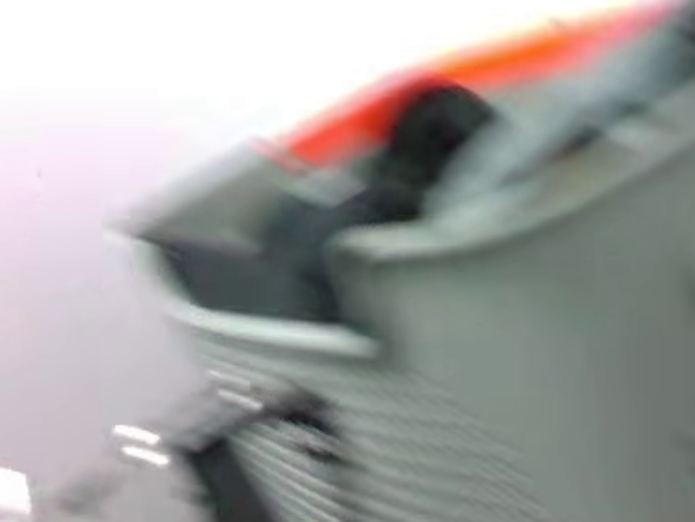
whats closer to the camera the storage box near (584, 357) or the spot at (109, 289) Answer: storage box near (584, 357)
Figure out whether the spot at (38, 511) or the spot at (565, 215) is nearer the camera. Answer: spot at (565, 215)
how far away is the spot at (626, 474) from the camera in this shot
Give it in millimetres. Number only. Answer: 356
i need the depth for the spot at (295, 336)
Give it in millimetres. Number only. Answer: 468
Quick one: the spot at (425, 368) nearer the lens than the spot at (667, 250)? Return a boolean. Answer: false
